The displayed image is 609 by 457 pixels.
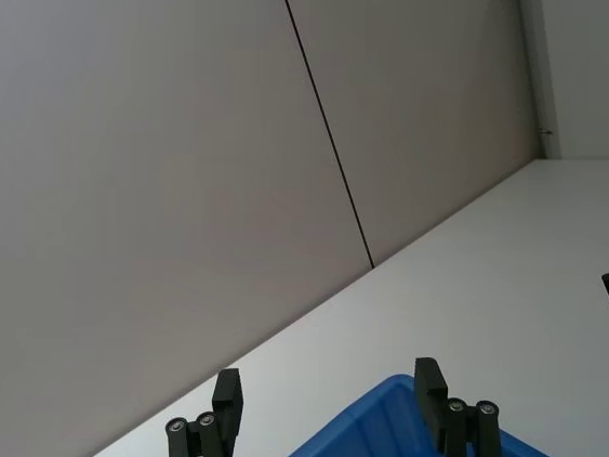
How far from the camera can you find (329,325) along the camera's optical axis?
1.759 feet

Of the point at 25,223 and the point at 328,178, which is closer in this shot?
the point at 25,223

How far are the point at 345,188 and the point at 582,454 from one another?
39.3 cm

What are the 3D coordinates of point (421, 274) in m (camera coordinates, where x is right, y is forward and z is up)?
(0.157, 0.572, -0.062)

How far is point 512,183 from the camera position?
2.442 ft

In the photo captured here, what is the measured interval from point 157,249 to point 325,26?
1.133 ft

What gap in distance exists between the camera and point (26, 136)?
1.290 feet

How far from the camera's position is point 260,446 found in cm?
39.2

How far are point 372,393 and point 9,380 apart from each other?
1.150 ft

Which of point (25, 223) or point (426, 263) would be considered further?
point (426, 263)

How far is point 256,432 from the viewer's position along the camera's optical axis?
40.9cm

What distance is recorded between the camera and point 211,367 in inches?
20.42

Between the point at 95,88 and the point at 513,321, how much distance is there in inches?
18.92

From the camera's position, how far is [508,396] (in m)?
0.353

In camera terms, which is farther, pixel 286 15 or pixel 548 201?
pixel 548 201

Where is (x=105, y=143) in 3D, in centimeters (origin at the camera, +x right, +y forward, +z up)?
(-20.1, 42.9, 8.5)

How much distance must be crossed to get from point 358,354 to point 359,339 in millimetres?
26

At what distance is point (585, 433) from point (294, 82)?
455mm

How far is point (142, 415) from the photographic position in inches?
18.89

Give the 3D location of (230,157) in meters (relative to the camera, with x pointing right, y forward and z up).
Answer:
(-0.086, 0.500, 0.083)

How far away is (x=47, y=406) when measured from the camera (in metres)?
0.427

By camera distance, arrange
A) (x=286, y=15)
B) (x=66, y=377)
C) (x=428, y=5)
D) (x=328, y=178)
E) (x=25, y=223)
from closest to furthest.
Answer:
1. (x=25, y=223)
2. (x=66, y=377)
3. (x=286, y=15)
4. (x=328, y=178)
5. (x=428, y=5)

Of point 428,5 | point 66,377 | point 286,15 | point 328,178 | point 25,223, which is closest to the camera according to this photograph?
point 25,223
